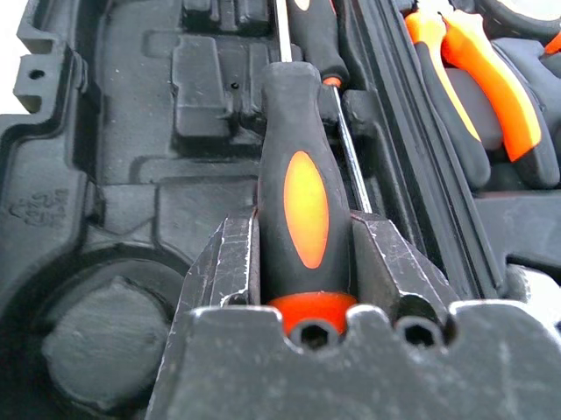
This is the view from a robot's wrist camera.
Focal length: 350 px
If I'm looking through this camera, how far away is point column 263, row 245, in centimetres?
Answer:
8.6cm
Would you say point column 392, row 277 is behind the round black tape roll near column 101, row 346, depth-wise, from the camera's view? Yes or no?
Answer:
No
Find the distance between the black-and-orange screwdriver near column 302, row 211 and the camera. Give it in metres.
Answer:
0.086m
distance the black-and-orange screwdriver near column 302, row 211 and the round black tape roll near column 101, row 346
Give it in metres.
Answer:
0.070m
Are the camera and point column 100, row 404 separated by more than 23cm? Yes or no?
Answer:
No
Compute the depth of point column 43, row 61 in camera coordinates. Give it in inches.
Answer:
4.8in
